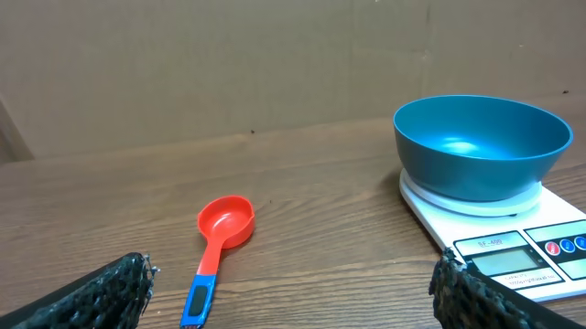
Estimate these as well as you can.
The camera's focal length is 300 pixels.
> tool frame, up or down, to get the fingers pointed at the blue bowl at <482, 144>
In the tool frame, pointing straight at the blue bowl at <482, 144> requires the gripper to move down.
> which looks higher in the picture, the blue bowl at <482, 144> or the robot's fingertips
In the picture, the blue bowl at <482, 144> appears higher than the robot's fingertips.
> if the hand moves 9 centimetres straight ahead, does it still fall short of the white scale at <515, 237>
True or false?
True
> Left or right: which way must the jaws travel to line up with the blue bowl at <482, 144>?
It's right for the blue bowl at <482, 144>.
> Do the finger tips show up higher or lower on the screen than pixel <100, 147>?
In the 2D image, the finger tips appear lower than pixel <100, 147>.
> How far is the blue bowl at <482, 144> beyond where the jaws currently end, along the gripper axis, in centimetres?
28.6 centimetres along the approach axis.
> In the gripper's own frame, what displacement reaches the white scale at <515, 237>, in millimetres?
Go 213 millimetres to the right, 114 millimetres down and 153 millimetres forward.
